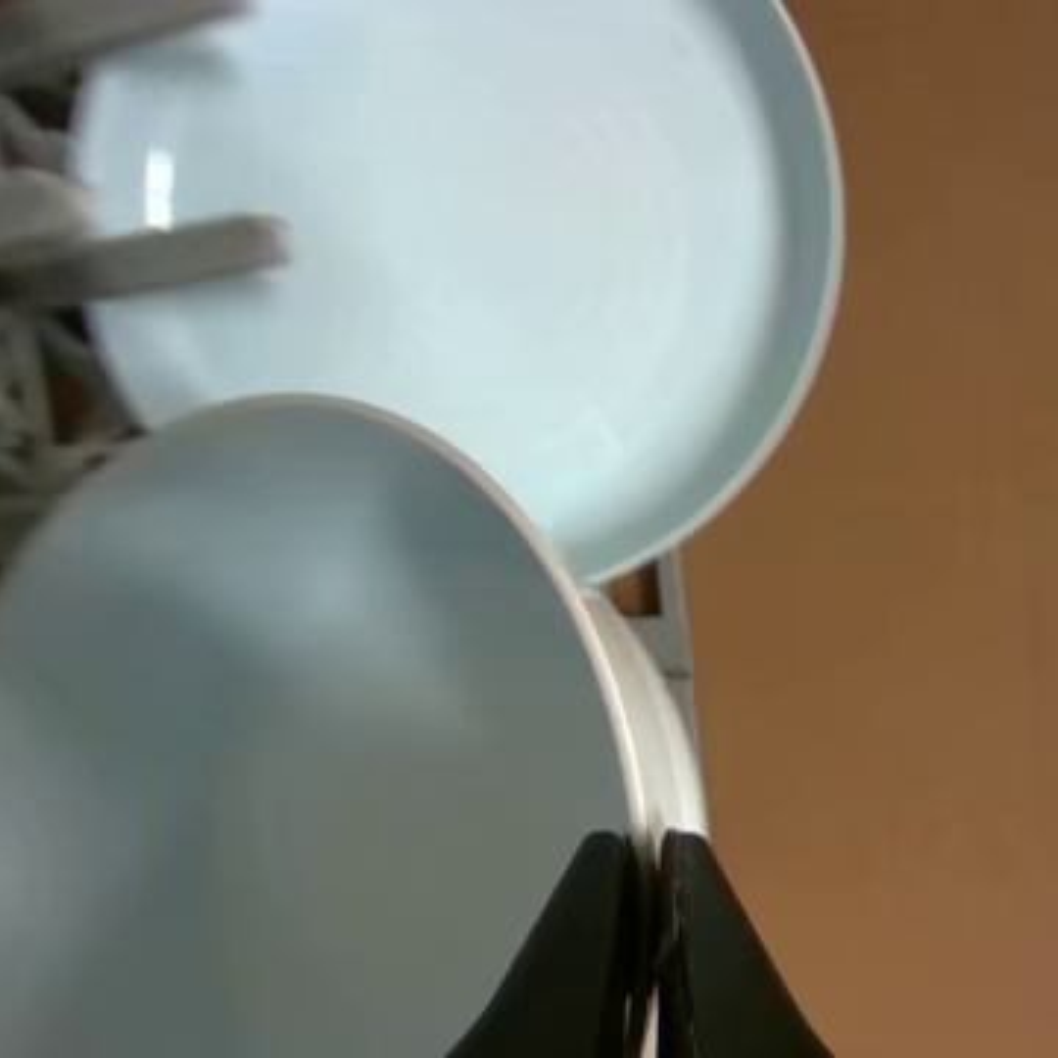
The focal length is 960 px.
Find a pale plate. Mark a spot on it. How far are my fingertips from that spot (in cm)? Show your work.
Where the fingertips would meet: pixel (635, 876), depth ≈ 9.5 cm
Pale plate: pixel (559, 239), depth ≈ 25.2 cm
Forward = object depth − fingertip depth = 25.2 − 9.5 = 15.7 cm
Right of the fingertips ≈ -2.0 cm
Down from the fingertips ≈ -11.1 cm
Total distance = √(forward² + right² + down²) = √(15.7² + (-2.0)² + (-11.1)²) = 19.3 cm
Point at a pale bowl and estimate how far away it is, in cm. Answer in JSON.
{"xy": [265, 733], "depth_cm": 15.2}
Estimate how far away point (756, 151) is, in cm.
24.2
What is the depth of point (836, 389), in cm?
44.1
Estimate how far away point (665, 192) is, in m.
0.248
